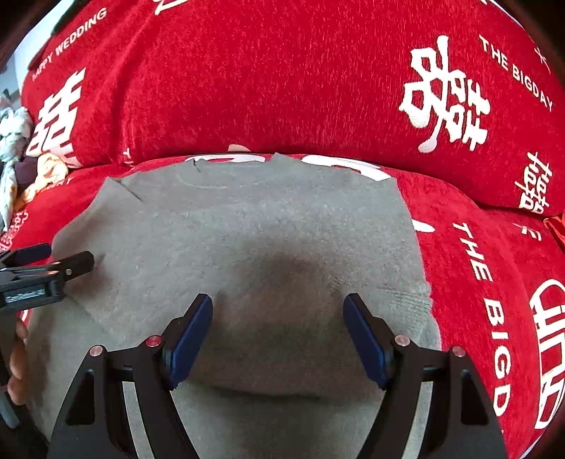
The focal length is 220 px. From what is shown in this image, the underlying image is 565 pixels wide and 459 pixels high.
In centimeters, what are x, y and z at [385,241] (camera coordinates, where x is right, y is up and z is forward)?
(9.3, 0.0, 17.0)

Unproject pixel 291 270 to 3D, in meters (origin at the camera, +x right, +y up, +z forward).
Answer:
(0.011, -0.021, 0.157)

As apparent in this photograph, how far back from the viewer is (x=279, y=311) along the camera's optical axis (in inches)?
5.28

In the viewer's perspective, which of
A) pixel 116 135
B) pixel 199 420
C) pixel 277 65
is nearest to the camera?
pixel 199 420

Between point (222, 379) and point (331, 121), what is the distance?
310mm

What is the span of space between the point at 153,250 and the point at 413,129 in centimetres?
35.3

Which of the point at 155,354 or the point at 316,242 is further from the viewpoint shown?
the point at 316,242

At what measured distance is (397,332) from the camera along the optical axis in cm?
11.3

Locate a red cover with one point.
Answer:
(283, 78)

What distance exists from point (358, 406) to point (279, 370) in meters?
0.054

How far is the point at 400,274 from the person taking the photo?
14.0 cm

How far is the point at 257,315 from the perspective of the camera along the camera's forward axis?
0.132 m

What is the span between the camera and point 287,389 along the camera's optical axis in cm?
10.4

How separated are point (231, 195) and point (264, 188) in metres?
0.039

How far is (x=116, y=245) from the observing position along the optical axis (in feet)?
0.555

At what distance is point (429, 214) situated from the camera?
22.6 centimetres

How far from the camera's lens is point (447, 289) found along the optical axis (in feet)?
0.494

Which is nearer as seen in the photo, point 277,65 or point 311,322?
point 311,322
